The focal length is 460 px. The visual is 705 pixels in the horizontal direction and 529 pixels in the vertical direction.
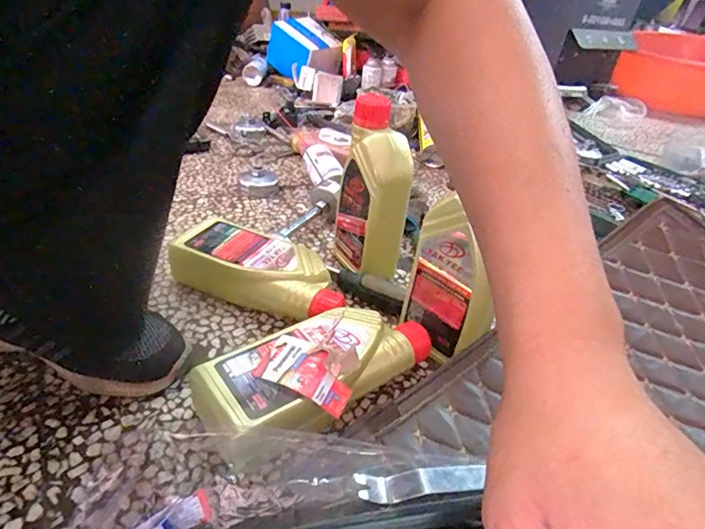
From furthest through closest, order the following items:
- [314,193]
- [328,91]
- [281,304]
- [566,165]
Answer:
1. [328,91]
2. [314,193]
3. [281,304]
4. [566,165]

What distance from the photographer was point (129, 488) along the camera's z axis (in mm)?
393

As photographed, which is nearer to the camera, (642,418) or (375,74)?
(642,418)

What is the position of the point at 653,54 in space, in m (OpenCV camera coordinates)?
(1.153, -0.806, 1.757)

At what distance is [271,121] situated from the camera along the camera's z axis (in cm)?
117.7

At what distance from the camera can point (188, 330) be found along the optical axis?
1.813 feet

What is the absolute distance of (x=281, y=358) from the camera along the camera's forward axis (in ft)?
1.441

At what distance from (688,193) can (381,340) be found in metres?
0.904

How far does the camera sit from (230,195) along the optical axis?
0.848 m

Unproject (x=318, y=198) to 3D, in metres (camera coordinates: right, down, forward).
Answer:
(-0.057, -0.113, 0.782)

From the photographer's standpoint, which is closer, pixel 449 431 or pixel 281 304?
pixel 449 431

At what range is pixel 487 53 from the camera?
255 mm

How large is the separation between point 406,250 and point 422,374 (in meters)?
0.266

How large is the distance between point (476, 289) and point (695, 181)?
0.875 metres

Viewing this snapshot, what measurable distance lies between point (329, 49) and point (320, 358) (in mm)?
1327

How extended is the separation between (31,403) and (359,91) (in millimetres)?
990

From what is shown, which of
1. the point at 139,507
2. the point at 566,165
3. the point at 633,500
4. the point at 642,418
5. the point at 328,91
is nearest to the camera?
the point at 633,500

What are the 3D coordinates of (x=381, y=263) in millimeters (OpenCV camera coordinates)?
(42, -1, 661)

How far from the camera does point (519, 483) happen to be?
0.169m

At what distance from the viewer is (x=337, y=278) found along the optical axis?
2.075 feet

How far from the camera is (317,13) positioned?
160.5cm

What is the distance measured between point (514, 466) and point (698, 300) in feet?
1.934
